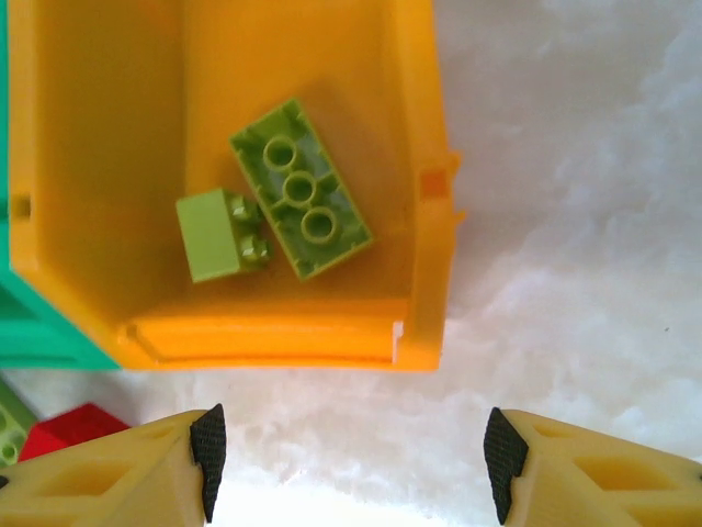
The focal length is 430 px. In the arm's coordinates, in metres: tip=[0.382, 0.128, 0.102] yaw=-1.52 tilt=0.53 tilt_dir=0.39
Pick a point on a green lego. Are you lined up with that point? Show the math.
Green lego: pixel (320, 230)
Spot straight below the gripper: (385, 375)
Gap right in the image ≈ -0.025 m
Gap up in the image ≈ 0.053 m
Image right, in the arm's axes = (cos(yaw), sin(yaw)) = (cos(-1.52), sin(-1.52)) = (0.051, -0.999)
Image up, in the arm's axes = (-sin(yaw), cos(yaw)) = (0.999, 0.051)
Move = gap right × image right + gap up × image up = -0.025 × (0.051, -0.999) + 0.053 × (0.999, 0.051) = (0.052, 0.028) m
Goal = tip + move = (0.382, 0.128) + (0.052, 0.028) = (0.434, 0.156) m
Length of the move = √(0.052² + 0.028²) = 0.059 m
Lined up (within 0.02 m)? 0.059 ≥ 0.02, so no
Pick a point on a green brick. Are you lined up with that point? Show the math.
Green brick: pixel (18, 417)
Spot straight below the gripper: (385, 375)
Gap right in the image ≈ -0.180 m
Gap up in the image ≈ -0.031 m
Image right, in the arm's axes = (cos(yaw), sin(yaw)) = (cos(-1.52), sin(-1.52)) = (0.051, -0.999)
Image up, in the arm's axes = (-sin(yaw), cos(yaw)) = (0.999, 0.051)
Move = gap right × image right + gap up × image up = -0.180 × (0.051, -0.999) + (-0.031) × (0.999, 0.051) = (-0.040, 0.178) m
Goal = tip + move = (0.382, 0.128) + (-0.040, 0.178) = (0.342, 0.306) m
Length of the move = √((-0.040)² + 0.178²) = 0.182 m
Lined up (within 0.02 m)? 0.182 ≥ 0.02, so no
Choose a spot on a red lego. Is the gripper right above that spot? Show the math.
Red lego: pixel (86, 423)
Spot straight below the gripper: (385, 375)
Gap right in the image ≈ -0.138 m
Gap up in the image ≈ -0.029 m
Image right, in the arm's axes = (cos(yaw), sin(yaw)) = (cos(-1.52), sin(-1.52)) = (0.051, -0.999)
Image up, in the arm's axes = (-sin(yaw), cos(yaw)) = (0.999, 0.051)
Move = gap right × image right + gap up × image up = -0.138 × (0.051, -0.999) + (-0.029) × (0.999, 0.051) = (-0.036, 0.136) m
Goal = tip + move = (0.382, 0.128) + (-0.036, 0.136) = (0.346, 0.264) m
Length of the move = √((-0.036)² + 0.136²) = 0.141 m
Lined up (within 0.02 m)? 0.141 ≥ 0.02, so no
